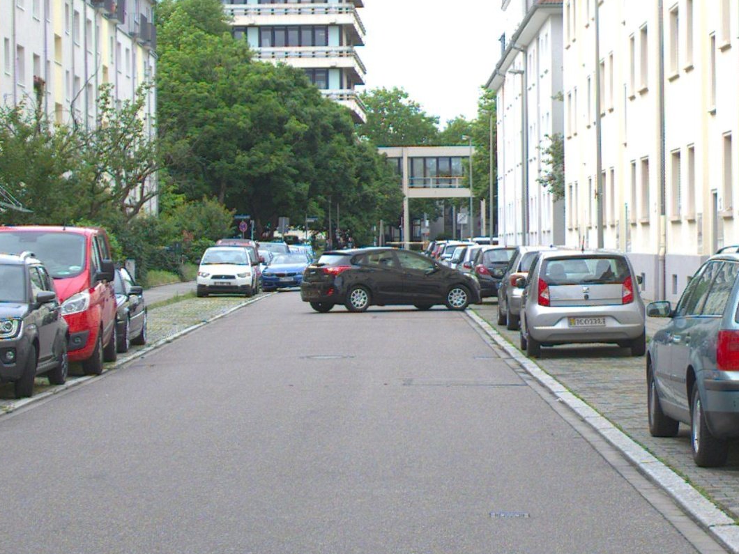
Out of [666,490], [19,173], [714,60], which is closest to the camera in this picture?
[666,490]

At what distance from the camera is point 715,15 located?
47586mm

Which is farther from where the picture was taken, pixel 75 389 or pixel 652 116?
pixel 652 116

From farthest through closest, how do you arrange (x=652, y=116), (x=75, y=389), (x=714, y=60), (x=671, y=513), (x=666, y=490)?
(x=652, y=116) → (x=714, y=60) → (x=75, y=389) → (x=666, y=490) → (x=671, y=513)

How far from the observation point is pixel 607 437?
18.9 m

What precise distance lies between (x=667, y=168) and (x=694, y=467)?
4074cm

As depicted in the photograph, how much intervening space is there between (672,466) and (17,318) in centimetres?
1124

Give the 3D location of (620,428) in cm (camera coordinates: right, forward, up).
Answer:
(207, 1965, -124)

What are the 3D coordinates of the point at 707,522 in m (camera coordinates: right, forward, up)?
(1.86, 13.14, -1.35)

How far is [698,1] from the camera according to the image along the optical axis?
50.6m

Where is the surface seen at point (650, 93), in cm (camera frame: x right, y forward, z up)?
(692, 5860, 448)

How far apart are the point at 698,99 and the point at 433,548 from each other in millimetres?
39517

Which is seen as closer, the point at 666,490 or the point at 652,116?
the point at 666,490

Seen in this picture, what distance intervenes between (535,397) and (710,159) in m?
25.9

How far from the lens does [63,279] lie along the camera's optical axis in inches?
1091

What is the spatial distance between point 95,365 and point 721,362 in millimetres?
18327

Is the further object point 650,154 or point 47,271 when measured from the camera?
point 650,154

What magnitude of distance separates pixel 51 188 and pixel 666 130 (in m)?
18.6

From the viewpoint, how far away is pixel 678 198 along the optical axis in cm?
5313

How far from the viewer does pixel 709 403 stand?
16.3 m

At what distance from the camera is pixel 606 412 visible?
21571mm

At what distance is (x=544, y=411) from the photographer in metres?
21.9

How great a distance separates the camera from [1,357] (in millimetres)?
23220
